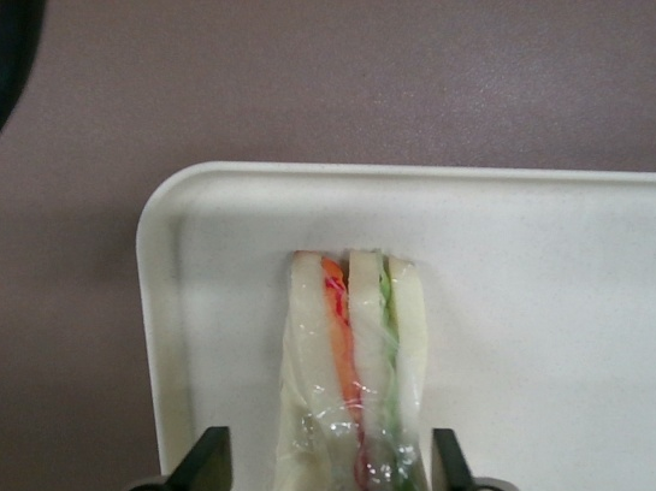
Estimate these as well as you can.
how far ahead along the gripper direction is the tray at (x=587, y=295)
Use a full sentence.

The axial distance from the jaws to the tray at (x=587, y=295) is 0.039 metres.

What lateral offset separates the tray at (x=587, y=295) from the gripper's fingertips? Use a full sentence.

The sideways correction needed to align the end effector with the tray at (x=587, y=295) is 0.105 metres right.

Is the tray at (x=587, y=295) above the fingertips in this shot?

Yes.

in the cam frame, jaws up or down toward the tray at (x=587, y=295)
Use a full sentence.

To be aimed dead at the tray at (x=587, y=295), I should move in my camera view up.

